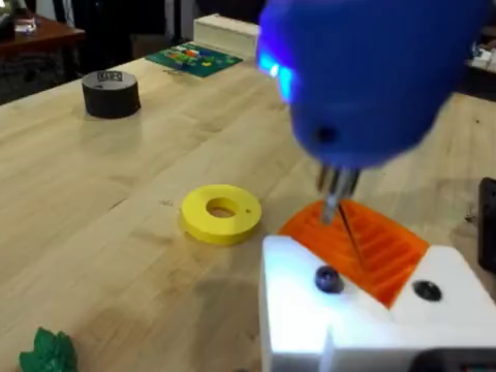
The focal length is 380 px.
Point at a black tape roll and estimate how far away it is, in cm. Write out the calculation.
Position in the image: (110, 87)
Endpoints: (85, 98), (138, 90)
Apparent span = √((138 − 85)² + (98 − 90)²) = 54 px
Actual span ≈ 8.1 cm
Distance from the camera = focal length × actual span / apparent span = 380 × 8.1 / 54 = 57.0 cm
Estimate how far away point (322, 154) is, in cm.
9.4
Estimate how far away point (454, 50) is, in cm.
7.3
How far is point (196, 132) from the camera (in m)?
0.589
